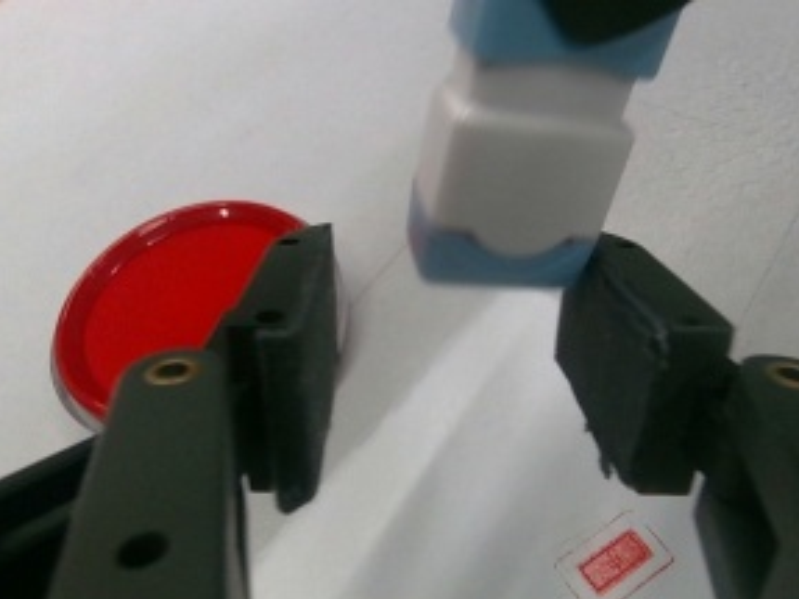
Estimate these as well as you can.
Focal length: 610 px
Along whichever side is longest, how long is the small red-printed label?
Around 2.2 cm.
